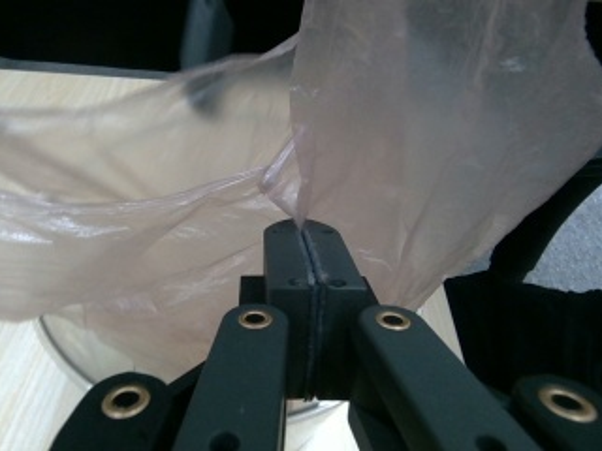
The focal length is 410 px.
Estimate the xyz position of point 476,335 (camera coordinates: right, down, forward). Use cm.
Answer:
(18.5, 11.7, 45.0)

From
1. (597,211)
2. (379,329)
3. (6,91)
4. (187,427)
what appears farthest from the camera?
(597,211)

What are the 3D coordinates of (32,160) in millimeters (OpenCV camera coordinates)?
(-235, -57, 336)

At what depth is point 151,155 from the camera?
0.36m

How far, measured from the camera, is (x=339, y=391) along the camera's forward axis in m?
0.09

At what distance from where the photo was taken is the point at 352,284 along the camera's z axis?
86mm

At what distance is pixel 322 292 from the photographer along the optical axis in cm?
8.5

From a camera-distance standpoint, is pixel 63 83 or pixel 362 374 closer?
pixel 362 374

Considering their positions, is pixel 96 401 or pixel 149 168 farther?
pixel 149 168

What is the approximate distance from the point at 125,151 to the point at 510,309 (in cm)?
43.5

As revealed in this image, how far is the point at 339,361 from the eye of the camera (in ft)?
0.28

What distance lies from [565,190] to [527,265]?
14.2cm

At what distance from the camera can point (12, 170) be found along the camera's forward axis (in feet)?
1.07

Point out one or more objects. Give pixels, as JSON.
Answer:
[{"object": "film", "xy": [427, 121]}]

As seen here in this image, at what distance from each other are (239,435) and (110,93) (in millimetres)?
535

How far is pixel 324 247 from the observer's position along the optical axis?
10.7 centimetres

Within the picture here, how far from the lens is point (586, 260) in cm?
128.1
